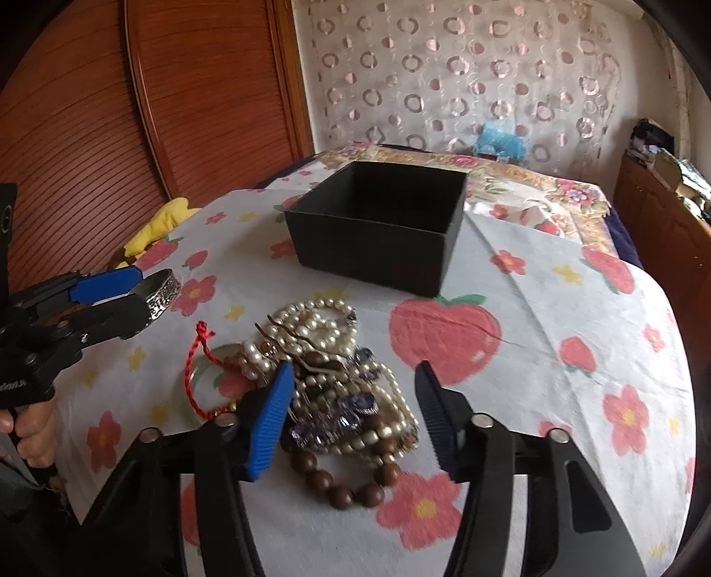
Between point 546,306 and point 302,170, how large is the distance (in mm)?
1094

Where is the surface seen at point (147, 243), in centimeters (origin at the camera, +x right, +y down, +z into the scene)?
(-49.0, -13.2, 50.1)

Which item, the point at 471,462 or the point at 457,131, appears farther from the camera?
the point at 457,131

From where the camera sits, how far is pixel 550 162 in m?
1.368

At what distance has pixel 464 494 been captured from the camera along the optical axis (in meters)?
0.104

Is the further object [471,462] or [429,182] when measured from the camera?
[429,182]

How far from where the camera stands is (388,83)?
1519 millimetres

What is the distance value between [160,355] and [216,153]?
0.943 meters

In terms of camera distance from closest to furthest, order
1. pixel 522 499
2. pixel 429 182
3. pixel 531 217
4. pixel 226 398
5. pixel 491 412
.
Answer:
pixel 522 499, pixel 491 412, pixel 226 398, pixel 429 182, pixel 531 217

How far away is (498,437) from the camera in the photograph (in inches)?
2.47

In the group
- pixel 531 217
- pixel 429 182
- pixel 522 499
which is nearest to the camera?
pixel 522 499

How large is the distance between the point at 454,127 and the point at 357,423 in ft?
6.803

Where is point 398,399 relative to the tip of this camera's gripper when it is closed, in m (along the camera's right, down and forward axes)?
(0.024, 0.019, 0.015)

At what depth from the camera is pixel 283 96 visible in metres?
0.998

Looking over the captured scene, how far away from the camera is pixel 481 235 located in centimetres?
25.1

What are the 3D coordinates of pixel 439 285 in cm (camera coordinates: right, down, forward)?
(6.1, -1.0, 19.0)

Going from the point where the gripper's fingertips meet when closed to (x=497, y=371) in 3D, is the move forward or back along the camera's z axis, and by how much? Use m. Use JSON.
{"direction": "forward", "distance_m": 0.022}

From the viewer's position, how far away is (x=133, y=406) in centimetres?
15.2

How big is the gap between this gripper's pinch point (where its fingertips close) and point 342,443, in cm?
3.8

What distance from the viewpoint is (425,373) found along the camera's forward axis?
101 millimetres

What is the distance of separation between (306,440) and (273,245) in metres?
0.209

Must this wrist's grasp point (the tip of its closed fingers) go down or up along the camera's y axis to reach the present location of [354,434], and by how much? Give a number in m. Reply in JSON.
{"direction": "down", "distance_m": 0.032}

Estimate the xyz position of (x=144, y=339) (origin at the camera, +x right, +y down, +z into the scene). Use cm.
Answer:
(-19.9, 3.9, 20.1)

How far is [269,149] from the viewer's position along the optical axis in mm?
1066

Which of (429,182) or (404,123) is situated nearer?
(429,182)

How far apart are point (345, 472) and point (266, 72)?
137.3 centimetres

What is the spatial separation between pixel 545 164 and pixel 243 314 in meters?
2.087
